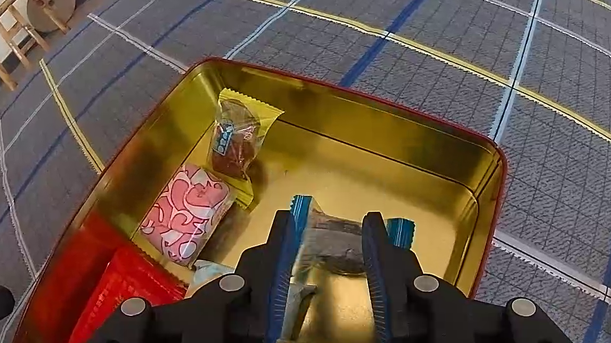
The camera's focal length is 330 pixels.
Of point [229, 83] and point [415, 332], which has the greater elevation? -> It's point [415, 332].
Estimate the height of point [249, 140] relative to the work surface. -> Its height is 2.5cm.
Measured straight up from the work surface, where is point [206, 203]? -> Its height is 2.6cm.
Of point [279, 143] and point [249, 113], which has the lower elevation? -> It's point [279, 143].
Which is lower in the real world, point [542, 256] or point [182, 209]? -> Point [542, 256] is lower.
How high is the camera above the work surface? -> It's 16.3cm up.
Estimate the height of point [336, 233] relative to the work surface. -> It's 2.3cm up.
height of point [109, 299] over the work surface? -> It's 1.5cm up.
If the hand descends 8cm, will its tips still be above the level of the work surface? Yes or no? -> No
